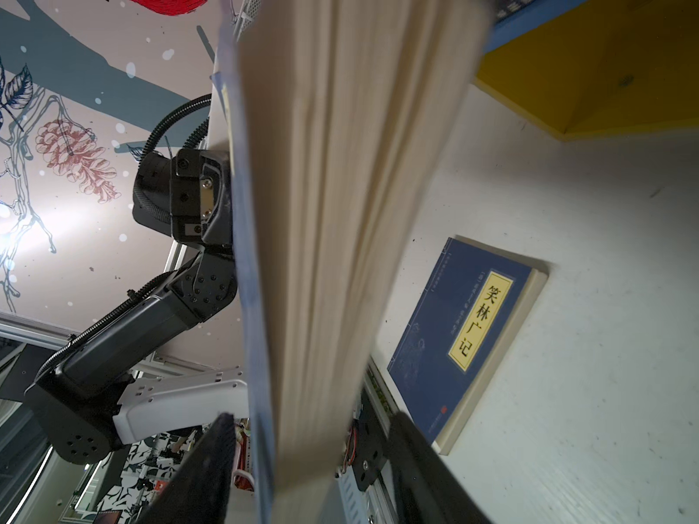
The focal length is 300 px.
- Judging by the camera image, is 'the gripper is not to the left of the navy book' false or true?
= false
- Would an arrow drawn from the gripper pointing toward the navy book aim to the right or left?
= right
